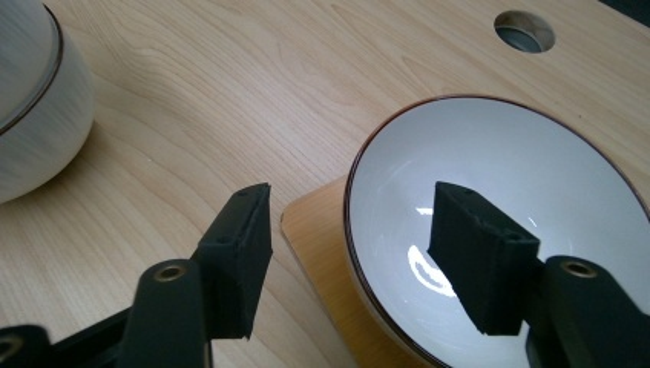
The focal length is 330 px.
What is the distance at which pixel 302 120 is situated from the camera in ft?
0.722

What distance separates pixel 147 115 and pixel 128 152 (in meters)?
0.028

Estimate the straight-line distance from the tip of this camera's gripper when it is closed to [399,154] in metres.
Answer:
0.055

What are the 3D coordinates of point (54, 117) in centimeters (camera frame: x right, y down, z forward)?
(-12.2, -3.0, 14.9)

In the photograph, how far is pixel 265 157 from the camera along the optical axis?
0.677ft

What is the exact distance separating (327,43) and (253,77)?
0.207 ft

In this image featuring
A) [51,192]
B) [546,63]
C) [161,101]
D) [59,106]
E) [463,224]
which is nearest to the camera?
[463,224]

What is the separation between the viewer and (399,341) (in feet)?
0.354

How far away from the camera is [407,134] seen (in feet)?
0.498

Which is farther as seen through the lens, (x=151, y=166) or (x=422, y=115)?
(x=151, y=166)

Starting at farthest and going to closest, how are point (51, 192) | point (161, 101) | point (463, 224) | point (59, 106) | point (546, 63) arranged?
1. point (546, 63)
2. point (161, 101)
3. point (51, 192)
4. point (59, 106)
5. point (463, 224)

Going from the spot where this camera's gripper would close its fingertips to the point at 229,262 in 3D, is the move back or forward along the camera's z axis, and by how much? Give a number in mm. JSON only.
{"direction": "back", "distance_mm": 44}

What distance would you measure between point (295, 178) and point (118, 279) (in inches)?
4.21

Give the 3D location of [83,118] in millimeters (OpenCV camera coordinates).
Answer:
(-122, -33, 168)

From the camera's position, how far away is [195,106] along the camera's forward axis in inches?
8.63

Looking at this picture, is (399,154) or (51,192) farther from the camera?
(51,192)

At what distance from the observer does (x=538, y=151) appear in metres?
0.155

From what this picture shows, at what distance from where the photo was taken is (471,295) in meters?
0.080

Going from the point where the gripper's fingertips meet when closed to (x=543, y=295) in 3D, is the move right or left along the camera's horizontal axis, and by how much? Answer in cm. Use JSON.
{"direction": "right", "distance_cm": 3.4}

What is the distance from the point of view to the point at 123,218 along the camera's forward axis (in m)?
0.184

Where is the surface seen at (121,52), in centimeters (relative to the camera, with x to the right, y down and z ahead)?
(-14.4, -9.3, 23.5)

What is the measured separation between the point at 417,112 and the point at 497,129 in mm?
42

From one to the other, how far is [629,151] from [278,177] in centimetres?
23.9

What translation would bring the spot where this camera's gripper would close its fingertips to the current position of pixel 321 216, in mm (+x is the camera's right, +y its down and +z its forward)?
(-11, 12, 76)

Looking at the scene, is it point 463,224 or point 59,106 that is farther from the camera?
point 59,106

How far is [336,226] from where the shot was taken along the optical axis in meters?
0.187

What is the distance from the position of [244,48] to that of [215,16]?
42 mm
